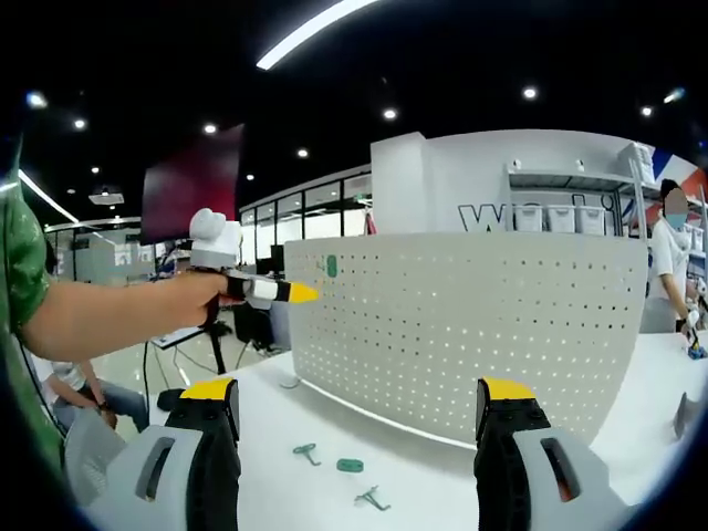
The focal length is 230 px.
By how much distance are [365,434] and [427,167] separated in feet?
9.311

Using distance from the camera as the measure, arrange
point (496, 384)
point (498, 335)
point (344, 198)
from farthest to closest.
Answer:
point (344, 198), point (498, 335), point (496, 384)

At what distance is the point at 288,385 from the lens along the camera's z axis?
1.785 ft

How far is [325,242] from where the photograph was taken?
0.459 meters

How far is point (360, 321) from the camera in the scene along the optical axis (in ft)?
1.392

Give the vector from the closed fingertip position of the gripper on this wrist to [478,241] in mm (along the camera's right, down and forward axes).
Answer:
(151, -99, 157)

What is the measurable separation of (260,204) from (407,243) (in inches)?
239.57

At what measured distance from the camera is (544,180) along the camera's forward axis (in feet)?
5.197

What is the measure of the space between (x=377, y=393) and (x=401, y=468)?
16.4cm

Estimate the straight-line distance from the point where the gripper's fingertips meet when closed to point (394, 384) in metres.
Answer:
0.307

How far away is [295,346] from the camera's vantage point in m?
0.567

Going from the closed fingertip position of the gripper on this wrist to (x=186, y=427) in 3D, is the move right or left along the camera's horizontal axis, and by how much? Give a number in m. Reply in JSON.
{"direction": "left", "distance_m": 0.073}

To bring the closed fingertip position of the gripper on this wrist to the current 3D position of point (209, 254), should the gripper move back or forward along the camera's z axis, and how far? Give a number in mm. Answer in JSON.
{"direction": "forward", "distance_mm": 113}

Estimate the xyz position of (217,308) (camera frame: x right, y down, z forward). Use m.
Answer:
(-0.191, 0.046, 0.275)

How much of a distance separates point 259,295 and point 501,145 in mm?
2970

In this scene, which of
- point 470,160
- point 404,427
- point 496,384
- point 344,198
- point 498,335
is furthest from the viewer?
point 344,198

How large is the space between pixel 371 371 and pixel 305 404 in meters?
0.194

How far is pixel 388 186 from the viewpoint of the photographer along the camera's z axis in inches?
108.28

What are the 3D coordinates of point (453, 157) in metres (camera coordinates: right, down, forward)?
(1.170, -1.435, 2.458)

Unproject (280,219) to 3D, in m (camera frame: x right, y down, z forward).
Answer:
(-1.807, -1.270, 5.151)

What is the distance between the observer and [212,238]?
0.800 feet

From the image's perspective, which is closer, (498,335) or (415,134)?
(498,335)

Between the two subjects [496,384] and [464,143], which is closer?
[496,384]

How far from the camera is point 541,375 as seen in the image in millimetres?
233

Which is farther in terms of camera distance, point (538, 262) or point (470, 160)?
point (470, 160)

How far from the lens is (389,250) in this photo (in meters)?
0.371

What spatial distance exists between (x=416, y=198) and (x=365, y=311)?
2420 mm
